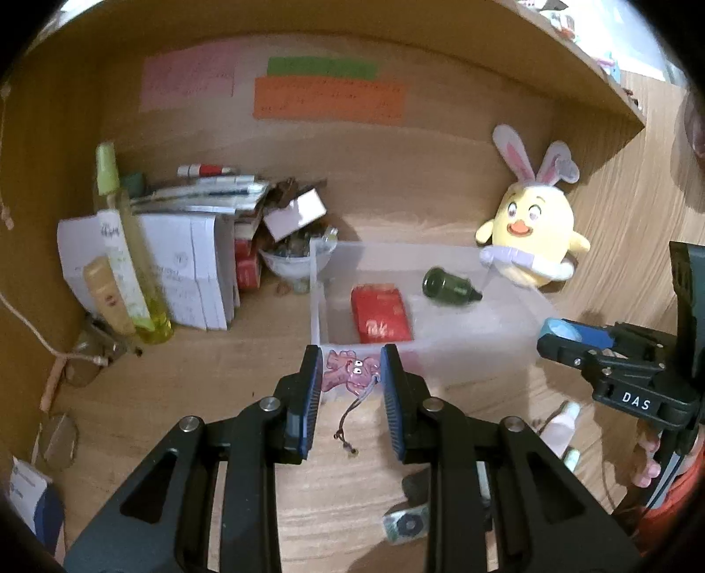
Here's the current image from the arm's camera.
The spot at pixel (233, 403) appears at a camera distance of 8.2 inches.
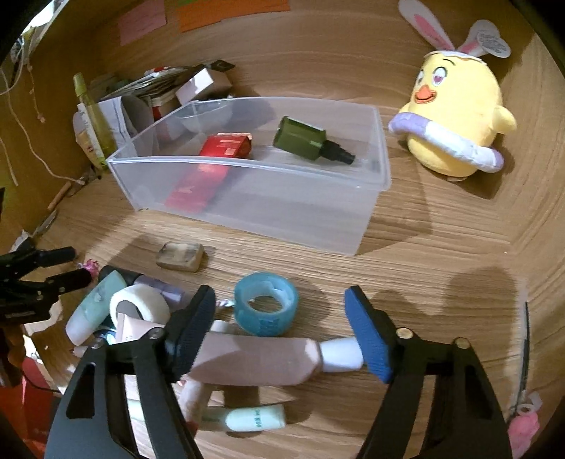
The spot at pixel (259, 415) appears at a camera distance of 3.4 inches.
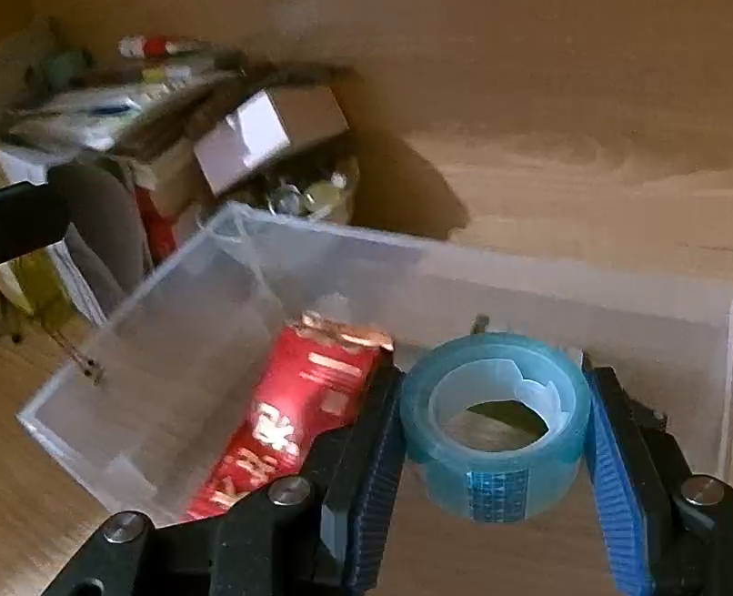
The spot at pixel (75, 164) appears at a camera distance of 11.7 inches.
